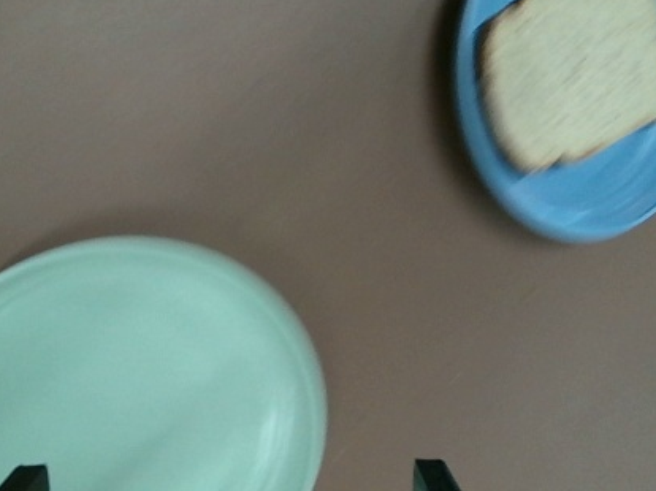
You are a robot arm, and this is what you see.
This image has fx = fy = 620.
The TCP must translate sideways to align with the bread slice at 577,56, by 18.1 centimeters to the right.
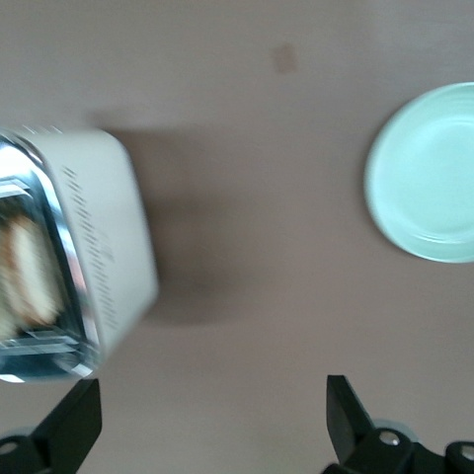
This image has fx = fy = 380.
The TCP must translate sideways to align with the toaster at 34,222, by 17.2 centimeters to the left.
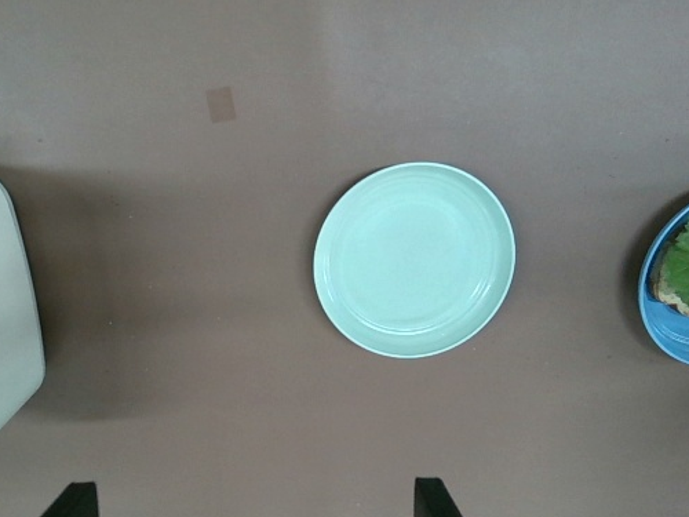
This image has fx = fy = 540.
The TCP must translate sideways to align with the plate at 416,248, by 13.4 centimeters to the right.
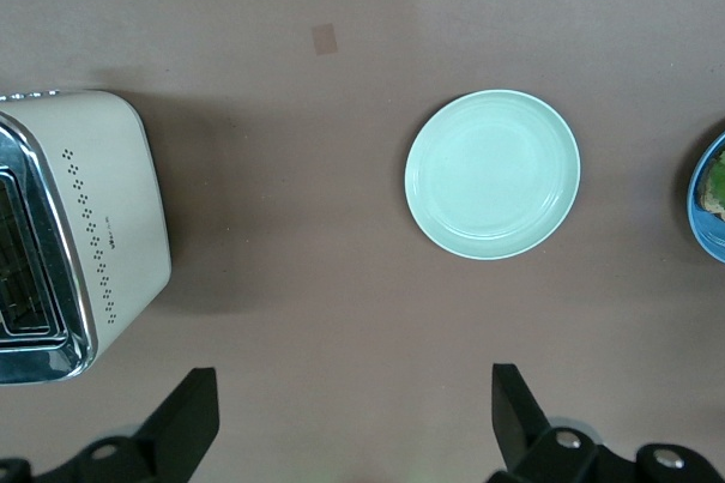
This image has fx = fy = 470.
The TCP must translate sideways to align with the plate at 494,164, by 13.3 centimeters to the right.
